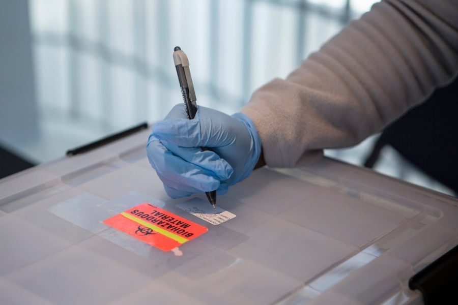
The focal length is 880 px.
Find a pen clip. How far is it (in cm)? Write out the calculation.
Position in the image: (185, 67)
Edges: (178, 50), (195, 100)
Apparent span = √((195 − 178)² + (100 − 50)²) = 53 px
Real span ≈ 4.6 cm
Distance from the camera = focal length × real span / apparent span = 880 × 4.6 / 53 = 76.4 cm
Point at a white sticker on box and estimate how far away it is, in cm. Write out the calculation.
Position in the image: (206, 211)
Edges: (177, 204), (231, 218)
Apparent span = √((231 − 177)² + (218 − 204)²) = 56 px
Real span ≈ 4.9 cm
Distance from the camera = focal length × real span / apparent span = 880 × 4.9 / 56 = 77.0 cm
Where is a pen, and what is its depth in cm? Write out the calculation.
Position in the image: (189, 95)
Edges: (178, 47), (213, 207)
Apparent span = √((213 − 178)² + (207 − 47)²) = 164 px
Real span ≈ 14.4 cm
Distance from the camera = focal length × real span / apparent span = 880 × 14.4 / 164 = 77.3 cm
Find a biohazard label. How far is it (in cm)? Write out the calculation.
Position in the image: (156, 226)
Edges: (104, 220), (206, 231)
Apparent span = √((206 − 104)² + (231 − 220)²) = 103 px
Real span ≈ 8.6 cm
Distance from the camera = focal length × real span / apparent span = 880 × 8.6 / 103 = 73.5 cm
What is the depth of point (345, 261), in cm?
69.8
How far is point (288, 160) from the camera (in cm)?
83.4
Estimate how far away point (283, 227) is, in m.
0.736
